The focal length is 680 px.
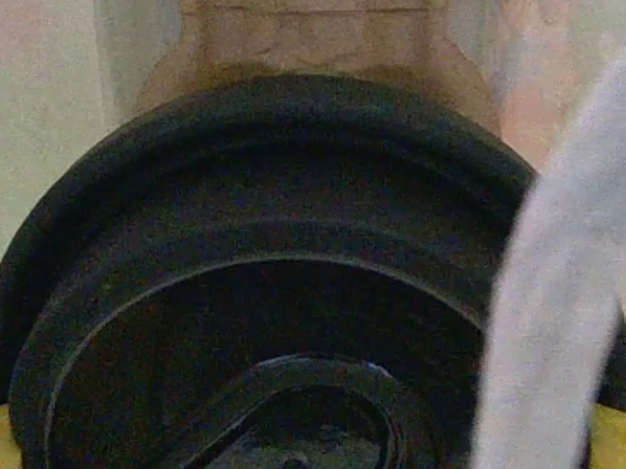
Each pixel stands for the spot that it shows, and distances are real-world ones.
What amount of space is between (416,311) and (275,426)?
2.2cm

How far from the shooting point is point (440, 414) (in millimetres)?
85

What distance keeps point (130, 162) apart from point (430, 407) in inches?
1.89

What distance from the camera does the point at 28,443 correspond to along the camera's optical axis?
0.08 meters

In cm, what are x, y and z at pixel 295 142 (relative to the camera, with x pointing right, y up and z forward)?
(-0.2, 1.2, 8.4)

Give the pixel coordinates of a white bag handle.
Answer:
(571,299)

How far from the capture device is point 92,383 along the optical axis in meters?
0.08

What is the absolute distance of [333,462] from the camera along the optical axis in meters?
0.09

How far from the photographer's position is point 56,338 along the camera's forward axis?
0.07m

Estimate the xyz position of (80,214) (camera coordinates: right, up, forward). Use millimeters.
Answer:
(-29, 3, 86)

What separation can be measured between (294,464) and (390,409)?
0.01 metres

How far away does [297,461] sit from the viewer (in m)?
0.09

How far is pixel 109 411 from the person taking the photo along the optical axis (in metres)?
0.08

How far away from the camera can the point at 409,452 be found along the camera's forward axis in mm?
85
